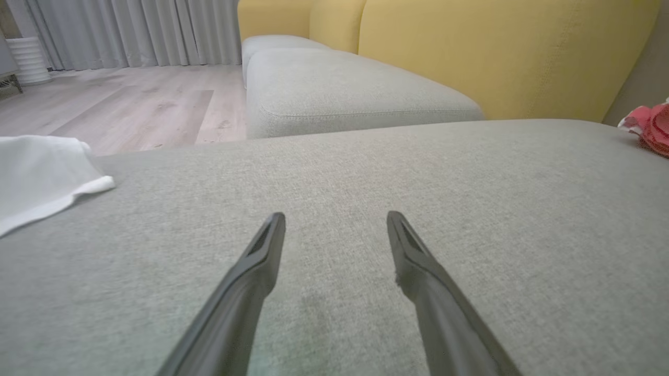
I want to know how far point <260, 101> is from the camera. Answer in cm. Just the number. 56.2
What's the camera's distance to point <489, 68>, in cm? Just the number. 64.5
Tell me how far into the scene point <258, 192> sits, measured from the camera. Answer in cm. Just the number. 17.7
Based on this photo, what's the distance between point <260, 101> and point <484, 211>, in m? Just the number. 0.526
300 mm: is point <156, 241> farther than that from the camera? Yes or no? no
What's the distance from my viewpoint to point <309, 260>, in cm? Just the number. 12.8
